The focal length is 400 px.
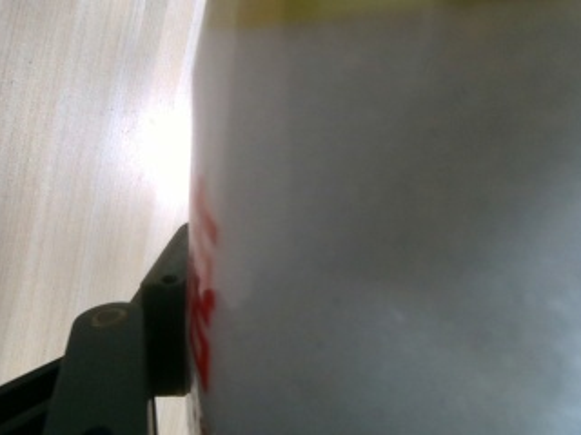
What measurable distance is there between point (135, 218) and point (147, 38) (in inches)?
3.89

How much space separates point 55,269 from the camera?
0.580 feet

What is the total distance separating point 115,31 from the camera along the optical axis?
0.591ft

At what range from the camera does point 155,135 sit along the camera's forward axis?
9.08 inches

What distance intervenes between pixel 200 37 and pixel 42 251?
0.543 feet

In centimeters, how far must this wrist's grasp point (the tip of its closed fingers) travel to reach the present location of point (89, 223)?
13.2

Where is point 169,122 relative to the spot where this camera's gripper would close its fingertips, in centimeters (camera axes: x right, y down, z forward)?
(-8.1, -6.6, 13.0)

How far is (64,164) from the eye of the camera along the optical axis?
16.8 cm

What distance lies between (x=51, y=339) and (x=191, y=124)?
0.155 metres

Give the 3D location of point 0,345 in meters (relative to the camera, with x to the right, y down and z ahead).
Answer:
(-0.118, 0.052, 0.156)

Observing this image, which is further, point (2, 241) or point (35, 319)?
point (35, 319)

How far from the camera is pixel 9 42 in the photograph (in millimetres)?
133

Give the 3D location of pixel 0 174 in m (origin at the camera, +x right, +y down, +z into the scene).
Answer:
(-0.106, -0.016, 0.140)

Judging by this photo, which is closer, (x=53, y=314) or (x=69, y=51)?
(x=69, y=51)

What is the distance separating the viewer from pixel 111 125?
192mm

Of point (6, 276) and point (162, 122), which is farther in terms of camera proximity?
point (162, 122)

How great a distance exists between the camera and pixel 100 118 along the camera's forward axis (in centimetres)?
18.4

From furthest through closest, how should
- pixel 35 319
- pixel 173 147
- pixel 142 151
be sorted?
pixel 173 147 > pixel 142 151 > pixel 35 319

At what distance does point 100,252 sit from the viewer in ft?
0.674

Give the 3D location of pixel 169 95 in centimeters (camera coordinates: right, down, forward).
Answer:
(-7.3, -7.4, 23.6)

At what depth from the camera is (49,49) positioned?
0.488ft

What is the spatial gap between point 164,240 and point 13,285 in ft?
0.376

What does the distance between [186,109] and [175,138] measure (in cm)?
2.2

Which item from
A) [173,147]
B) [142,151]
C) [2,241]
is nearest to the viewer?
[2,241]

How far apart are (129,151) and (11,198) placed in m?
0.072

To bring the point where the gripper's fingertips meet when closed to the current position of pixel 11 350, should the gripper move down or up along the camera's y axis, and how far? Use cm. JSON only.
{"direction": "down", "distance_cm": 5.0}
